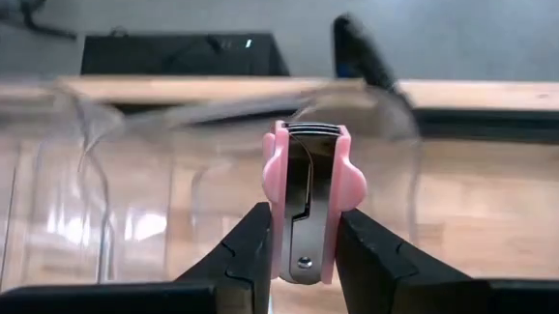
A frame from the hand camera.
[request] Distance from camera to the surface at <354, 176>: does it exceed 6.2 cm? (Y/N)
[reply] Y
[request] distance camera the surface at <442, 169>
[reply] About 22.6 cm
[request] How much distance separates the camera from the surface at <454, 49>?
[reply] About 27.1 cm
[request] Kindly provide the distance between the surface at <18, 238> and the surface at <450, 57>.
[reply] About 43.3 cm
